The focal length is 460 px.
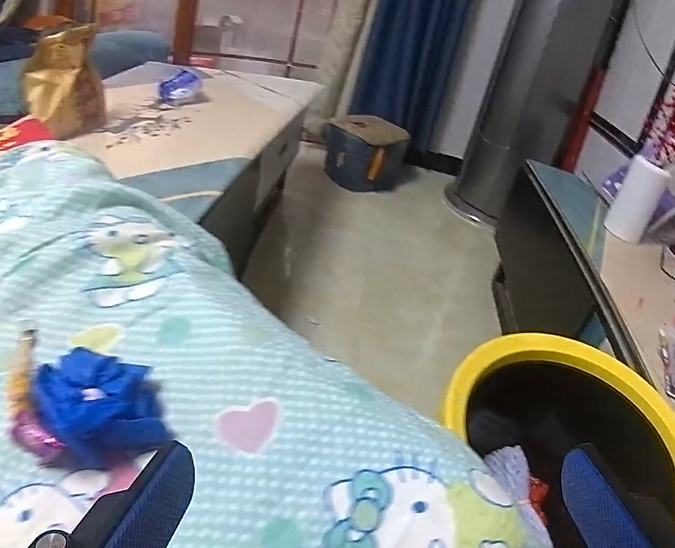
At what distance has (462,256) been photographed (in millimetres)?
1573

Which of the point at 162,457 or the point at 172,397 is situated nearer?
the point at 162,457

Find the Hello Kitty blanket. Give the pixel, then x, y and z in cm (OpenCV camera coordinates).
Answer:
(248,370), at (-5.0, 5.2, 24.7)

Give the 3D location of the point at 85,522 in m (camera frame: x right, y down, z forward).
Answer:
(-0.050, 0.046, 0.070)

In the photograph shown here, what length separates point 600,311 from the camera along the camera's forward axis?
27.55 inches

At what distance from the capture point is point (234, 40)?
2158 millimetres

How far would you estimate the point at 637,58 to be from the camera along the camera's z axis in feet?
4.235

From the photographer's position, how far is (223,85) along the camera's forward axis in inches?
52.04

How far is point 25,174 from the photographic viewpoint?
374 mm

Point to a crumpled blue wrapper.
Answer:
[97,403]

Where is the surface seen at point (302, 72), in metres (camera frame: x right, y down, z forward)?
(-0.196, -1.039, 2.216)

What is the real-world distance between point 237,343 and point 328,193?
154.9cm

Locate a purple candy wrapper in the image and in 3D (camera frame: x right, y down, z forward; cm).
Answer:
(37, 437), at (-13.6, 6.8, 16.4)

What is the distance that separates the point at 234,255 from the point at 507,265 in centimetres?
73.3

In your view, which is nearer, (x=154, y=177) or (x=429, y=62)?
(x=154, y=177)

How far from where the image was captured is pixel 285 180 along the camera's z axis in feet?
5.546

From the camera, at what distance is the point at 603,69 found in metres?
1.532

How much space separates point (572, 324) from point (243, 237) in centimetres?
78.9

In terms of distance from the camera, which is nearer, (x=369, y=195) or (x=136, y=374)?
(x=136, y=374)

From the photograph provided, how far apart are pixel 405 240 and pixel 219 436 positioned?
1411 mm
